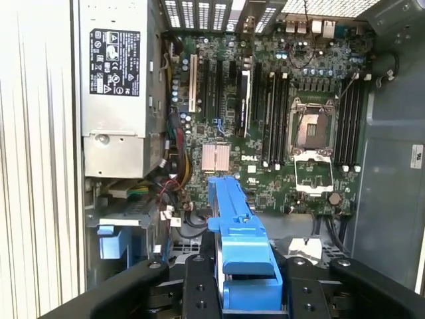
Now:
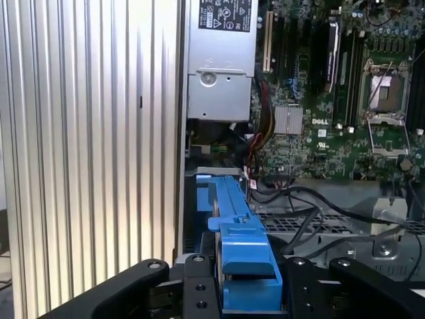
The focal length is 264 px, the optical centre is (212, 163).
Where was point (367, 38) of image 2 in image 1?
[293, 78]
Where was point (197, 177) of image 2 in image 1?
[100, 228]
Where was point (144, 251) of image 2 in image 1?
hidden
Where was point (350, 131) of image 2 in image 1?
[277, 168]
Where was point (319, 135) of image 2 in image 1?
[249, 171]
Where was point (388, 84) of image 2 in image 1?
[316, 122]
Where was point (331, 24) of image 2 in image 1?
[243, 73]
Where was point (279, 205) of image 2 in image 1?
hidden
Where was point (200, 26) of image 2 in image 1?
[91, 92]
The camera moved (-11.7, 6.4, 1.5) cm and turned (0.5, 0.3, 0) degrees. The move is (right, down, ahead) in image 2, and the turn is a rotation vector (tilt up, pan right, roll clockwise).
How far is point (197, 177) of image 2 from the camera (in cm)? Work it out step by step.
Same point in image 1: (100, 228)
Lens distortion: small
With the camera's turn undone = (100, 228) rotated by (-0.5, -0.3, 0) degrees = (98, 231)
Parallax in x = 98 - 197 = -99 px
Pixels from centre = 98 - 212 = -114 px
Depth = (focal length * move right - pixels from centre * move ahead) / parallax = (264 * (-11.7) - (-114) * 1.5) / (-99) = (-3088.8 - (-171)) / (-99) = -2917.8 / (-99) = 29.5 cm
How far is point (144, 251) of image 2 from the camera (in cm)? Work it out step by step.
Same point in image 1: hidden, so can't triangulate
Estimated depth ~ 47.1 cm
